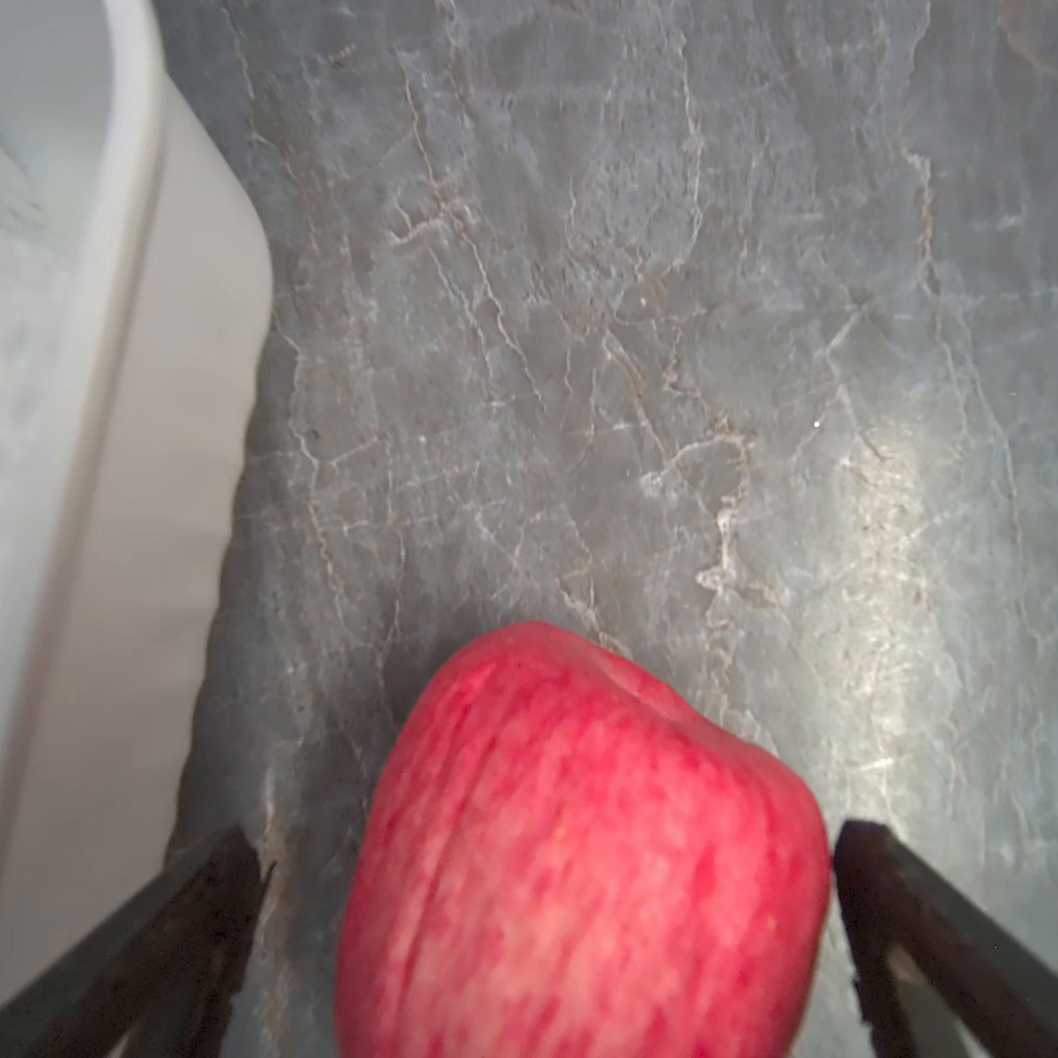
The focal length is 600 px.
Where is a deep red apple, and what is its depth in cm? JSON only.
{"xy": [589, 894], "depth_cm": 6.8}
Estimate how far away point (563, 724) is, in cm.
7.6
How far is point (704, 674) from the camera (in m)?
0.138
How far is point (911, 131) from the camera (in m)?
0.148
